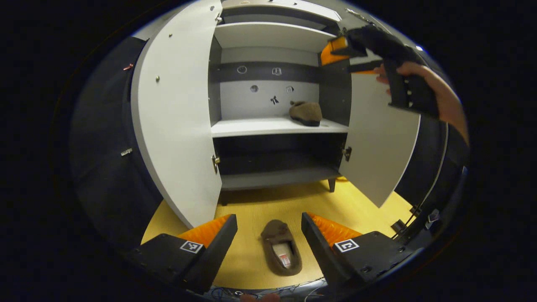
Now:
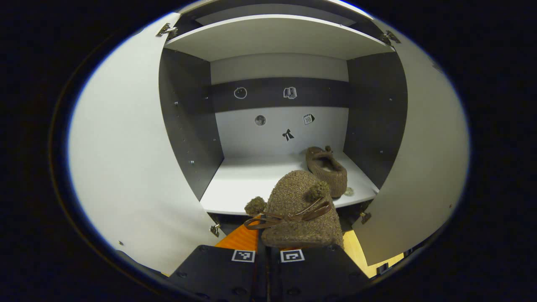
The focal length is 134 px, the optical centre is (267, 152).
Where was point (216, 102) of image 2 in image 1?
[222, 75]
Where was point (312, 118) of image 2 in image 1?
[292, 89]
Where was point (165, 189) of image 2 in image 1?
[198, 91]
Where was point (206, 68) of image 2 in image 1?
[219, 52]
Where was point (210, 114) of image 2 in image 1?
[217, 83]
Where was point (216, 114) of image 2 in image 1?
[221, 83]
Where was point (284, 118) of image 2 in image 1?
[272, 87]
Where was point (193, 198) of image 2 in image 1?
[207, 116]
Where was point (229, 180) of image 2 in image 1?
[230, 123]
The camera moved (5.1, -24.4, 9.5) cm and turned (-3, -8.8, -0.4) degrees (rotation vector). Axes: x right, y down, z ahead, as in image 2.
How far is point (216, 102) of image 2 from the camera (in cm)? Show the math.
Same point in image 1: (222, 75)
Lens distortion: too large to triangulate
Estimated depth ~ 41.9 cm
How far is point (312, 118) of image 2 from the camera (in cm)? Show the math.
Same point in image 1: (292, 89)
Lens distortion: too large to triangulate
Estimated depth ~ 45.0 cm
